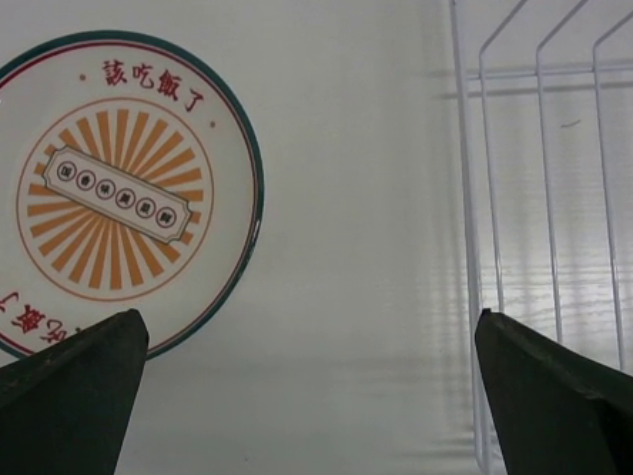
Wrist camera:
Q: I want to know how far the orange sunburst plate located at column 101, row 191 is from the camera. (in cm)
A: 34.1
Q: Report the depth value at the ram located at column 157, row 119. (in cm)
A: Not in frame
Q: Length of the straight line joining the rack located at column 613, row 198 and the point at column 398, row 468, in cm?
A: 19.4
